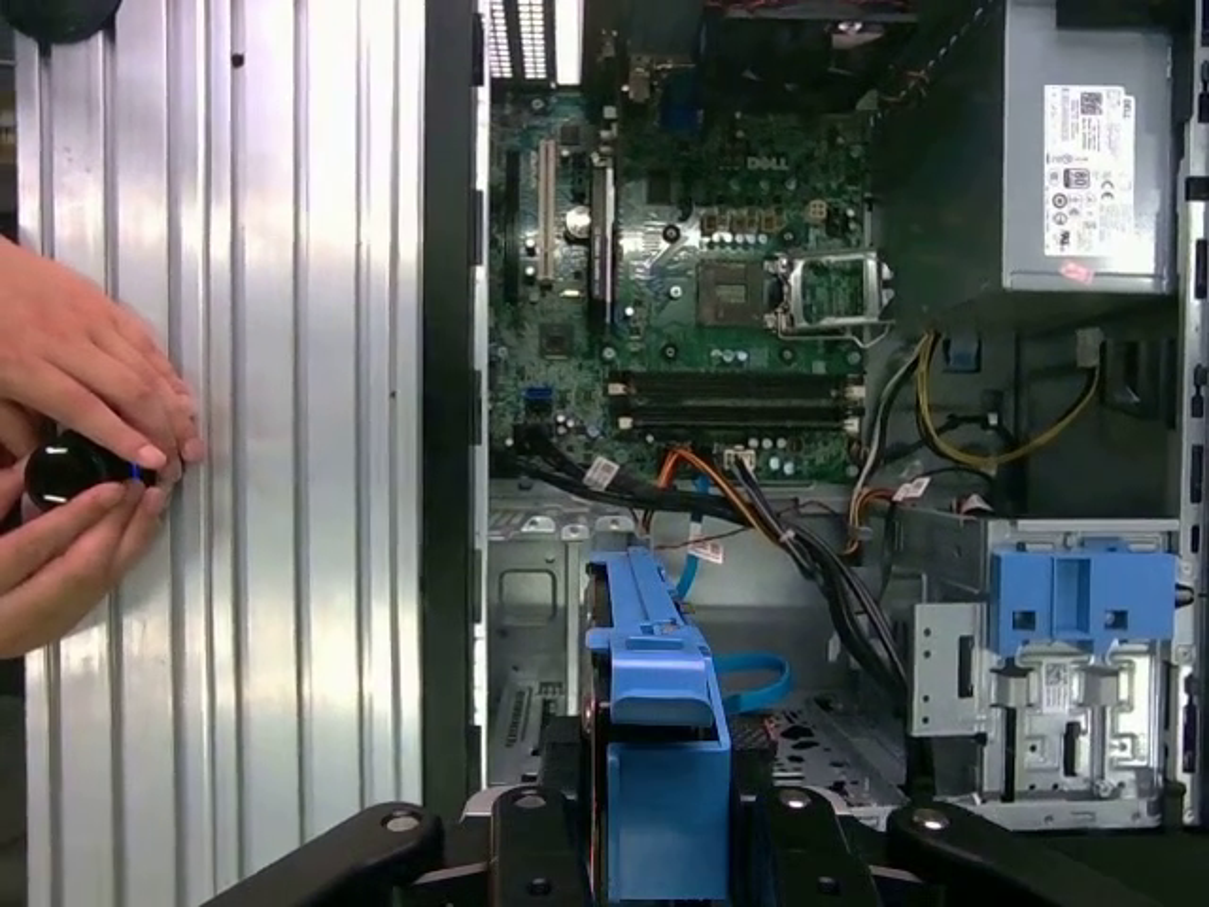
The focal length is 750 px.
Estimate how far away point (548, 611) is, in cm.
48.7
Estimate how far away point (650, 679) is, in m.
0.130
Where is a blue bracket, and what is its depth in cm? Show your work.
Pixel: (669, 779)
Opposite edges: (611, 730), (724, 720)
Size in the image = √((724 − 611)² + (730 − 720)²) = 113 px
Actual size ≈ 2.0 cm
Depth = focal length × actual size ÷ size in the image = 750 × 2.0 ÷ 113 = 13.3 cm
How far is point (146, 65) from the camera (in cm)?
47.5
